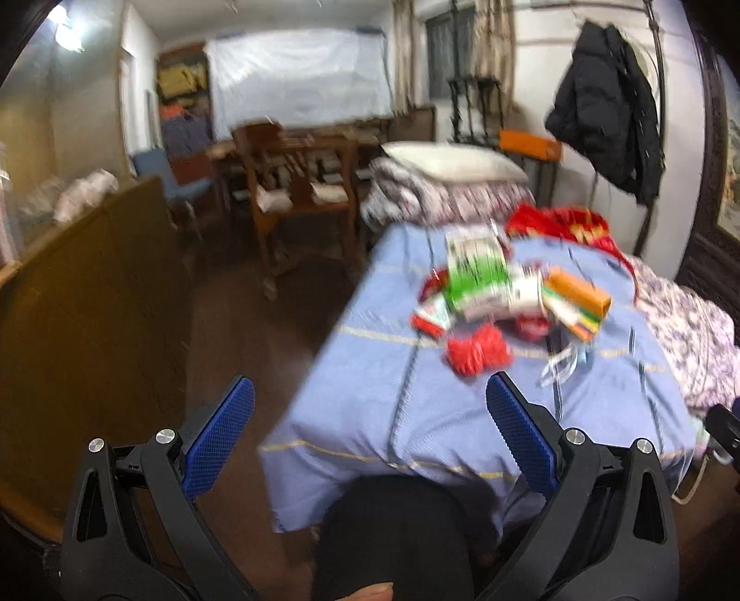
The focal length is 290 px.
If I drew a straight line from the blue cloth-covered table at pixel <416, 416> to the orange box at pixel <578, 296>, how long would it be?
About 23.4 centimetres.
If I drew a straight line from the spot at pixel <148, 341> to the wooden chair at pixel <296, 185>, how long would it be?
About 75.9 centimetres.
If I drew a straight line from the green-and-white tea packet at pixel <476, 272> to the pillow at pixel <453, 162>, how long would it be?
About 98.7 centimetres.
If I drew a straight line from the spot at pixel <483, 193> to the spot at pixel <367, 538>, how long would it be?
About 128.8 centimetres.
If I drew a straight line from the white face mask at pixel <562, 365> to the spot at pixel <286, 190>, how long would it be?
About 109.0 centimetres.
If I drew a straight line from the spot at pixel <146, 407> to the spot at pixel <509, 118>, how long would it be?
About 242.7 centimetres.
